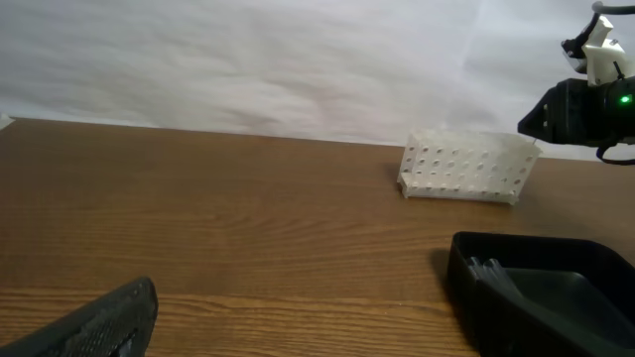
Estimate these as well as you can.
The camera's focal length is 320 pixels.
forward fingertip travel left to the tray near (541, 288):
18.8 centimeters.
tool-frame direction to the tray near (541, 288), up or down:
Down.
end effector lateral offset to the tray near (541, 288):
Right: 24.0 centimeters.
